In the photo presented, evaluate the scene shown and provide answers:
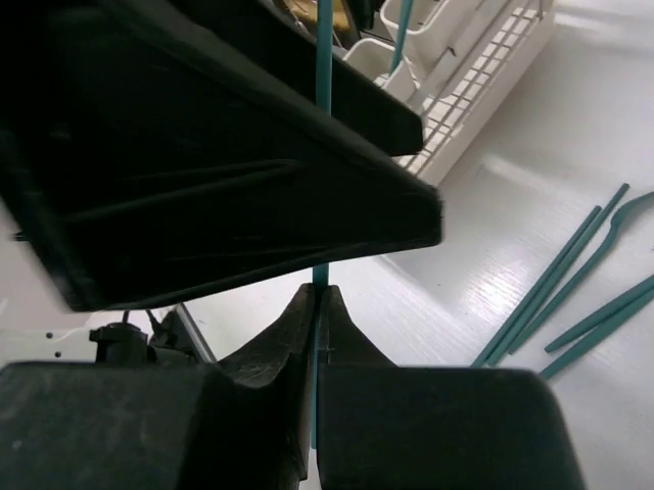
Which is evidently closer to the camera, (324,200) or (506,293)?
(324,200)

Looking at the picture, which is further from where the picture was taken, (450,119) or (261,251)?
(450,119)

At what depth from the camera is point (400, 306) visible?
40.9cm

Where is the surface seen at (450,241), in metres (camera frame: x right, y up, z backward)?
(0.114, 0.001, -0.399)

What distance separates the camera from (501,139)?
401 millimetres

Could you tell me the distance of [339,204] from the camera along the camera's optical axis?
89mm

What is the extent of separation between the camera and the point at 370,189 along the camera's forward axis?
0.087 metres

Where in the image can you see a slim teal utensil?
[324, 52]

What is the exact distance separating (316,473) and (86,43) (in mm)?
90

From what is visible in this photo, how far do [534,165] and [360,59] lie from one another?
197 mm

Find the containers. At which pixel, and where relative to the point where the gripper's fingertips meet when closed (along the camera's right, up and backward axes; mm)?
(380,63), offset (38, 149, -141)

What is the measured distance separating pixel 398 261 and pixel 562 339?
0.169 metres

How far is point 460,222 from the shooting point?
1.311 ft

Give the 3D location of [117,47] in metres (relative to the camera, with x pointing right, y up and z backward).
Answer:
(-0.040, 0.035, -0.072)

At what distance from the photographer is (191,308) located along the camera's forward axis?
60.3 cm

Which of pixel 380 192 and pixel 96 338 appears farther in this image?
pixel 96 338

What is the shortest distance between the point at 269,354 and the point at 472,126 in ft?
1.194

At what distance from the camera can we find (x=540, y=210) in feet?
1.178

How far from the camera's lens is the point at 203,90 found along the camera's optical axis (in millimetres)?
77
